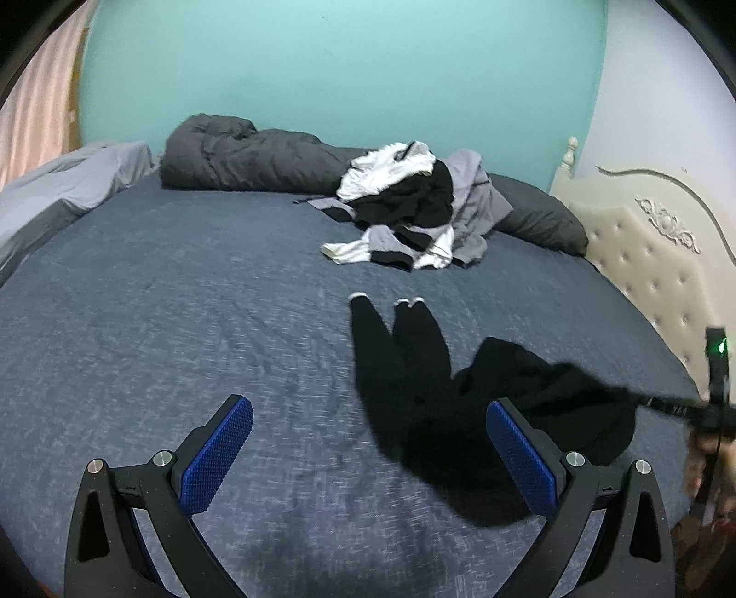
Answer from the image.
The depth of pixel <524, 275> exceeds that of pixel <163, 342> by 456 millimeters.
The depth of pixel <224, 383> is 304 millimeters.
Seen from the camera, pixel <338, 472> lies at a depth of 262 millimeters.
